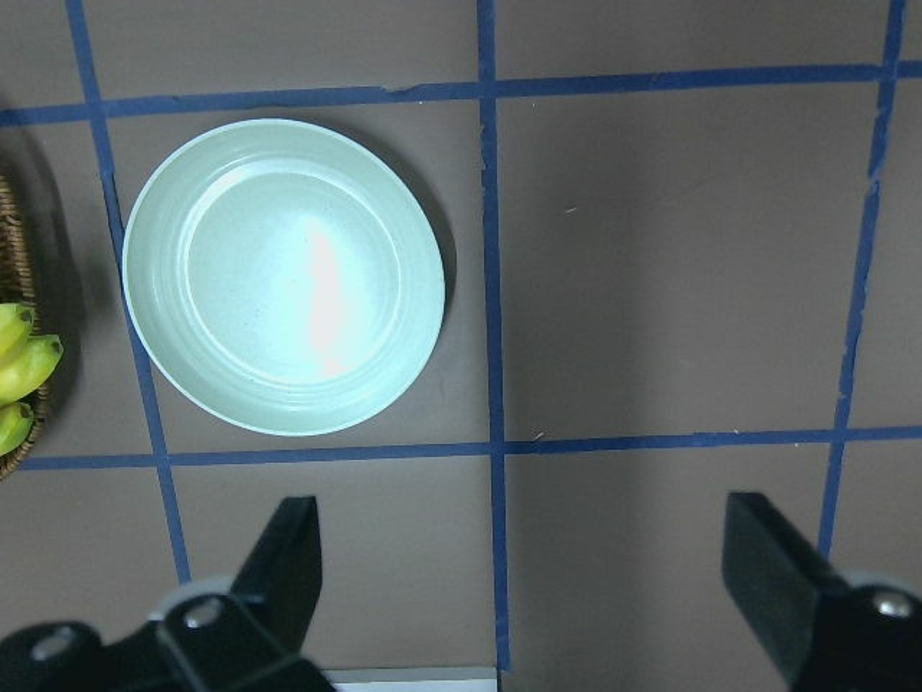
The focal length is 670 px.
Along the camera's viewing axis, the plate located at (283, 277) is 0.43 m out.
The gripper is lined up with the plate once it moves 0.14 m to the left and 0.02 m up.
